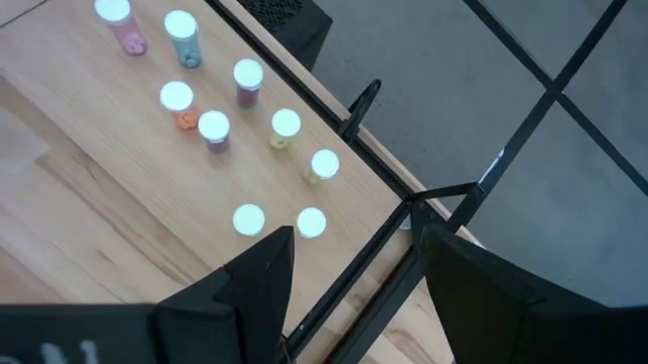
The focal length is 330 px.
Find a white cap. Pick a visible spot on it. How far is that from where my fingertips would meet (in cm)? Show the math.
Where the fingertips would meet: at (360, 239), depth ≈ 10.9 cm
White cap: at (248, 220), depth ≈ 27.8 cm
Forward = object depth - fingertip depth = 27.8 - 10.9 = 16.9 cm
Right of the fingertips ≈ -7.8 cm
Down from the fingertips ≈ 1.3 cm
Straight-line distance = √(forward² + right² + down²) = √(16.9² + (-7.8)² + 1.3²) = 18.7 cm
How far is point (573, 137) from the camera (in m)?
1.680
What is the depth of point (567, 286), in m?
1.541
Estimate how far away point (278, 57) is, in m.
0.409
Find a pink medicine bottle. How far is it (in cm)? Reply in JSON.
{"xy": [132, 36], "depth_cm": 30.7}
